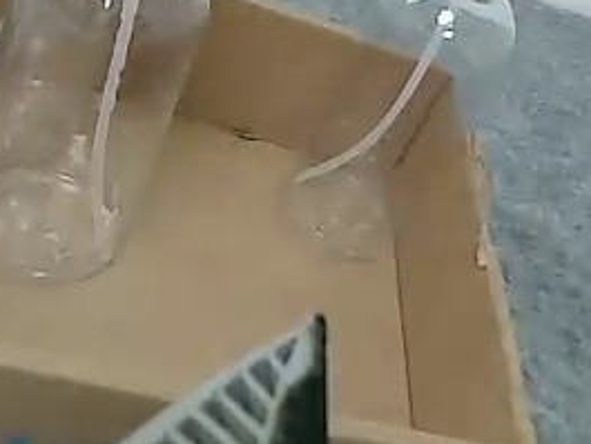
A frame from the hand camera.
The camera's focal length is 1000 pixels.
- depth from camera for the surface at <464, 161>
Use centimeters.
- 35.2cm
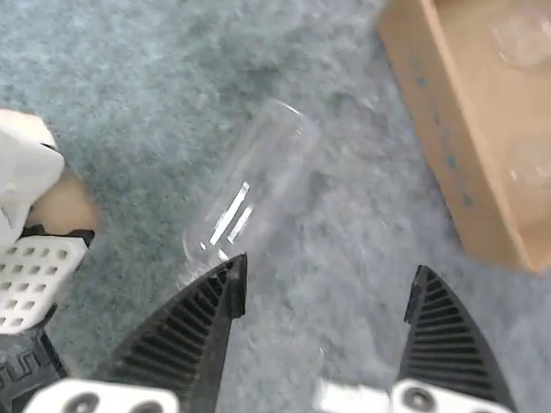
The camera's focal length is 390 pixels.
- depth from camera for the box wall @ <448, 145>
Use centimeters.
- 20.8cm
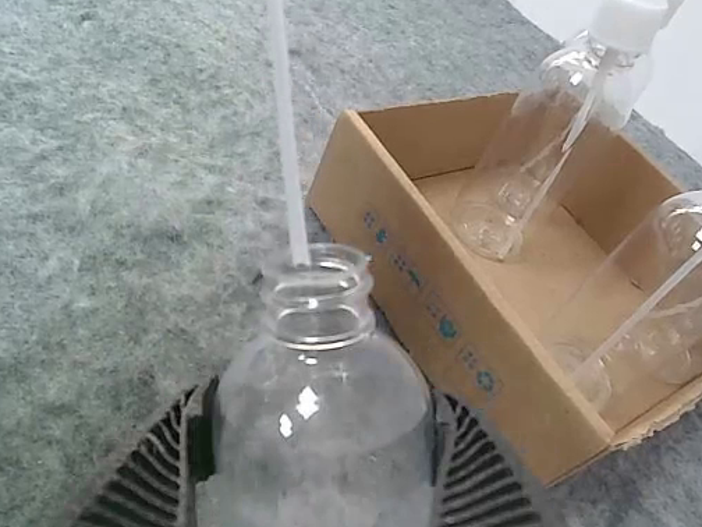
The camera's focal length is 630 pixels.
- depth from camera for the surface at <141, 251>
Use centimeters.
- 22.2cm
